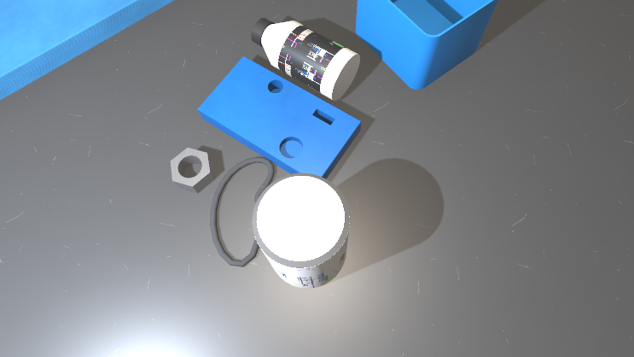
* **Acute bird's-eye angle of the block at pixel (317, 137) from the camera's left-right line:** 34°
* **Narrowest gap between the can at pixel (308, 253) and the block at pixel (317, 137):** 2.4 cm
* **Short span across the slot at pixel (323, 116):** 0.9 cm
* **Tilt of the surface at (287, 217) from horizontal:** 0°
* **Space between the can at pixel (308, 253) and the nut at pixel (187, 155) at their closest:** 8.6 cm
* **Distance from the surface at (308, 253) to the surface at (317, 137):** 16.3 cm
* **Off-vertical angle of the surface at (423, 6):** 89°
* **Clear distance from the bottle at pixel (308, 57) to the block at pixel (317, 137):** 0.6 cm
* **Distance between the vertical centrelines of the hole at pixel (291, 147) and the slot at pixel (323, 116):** 4.8 cm
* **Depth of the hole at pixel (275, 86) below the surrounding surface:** 1.7 cm
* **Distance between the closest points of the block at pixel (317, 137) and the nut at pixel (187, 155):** 3.4 cm
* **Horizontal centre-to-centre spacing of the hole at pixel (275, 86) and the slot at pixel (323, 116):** 6.5 cm
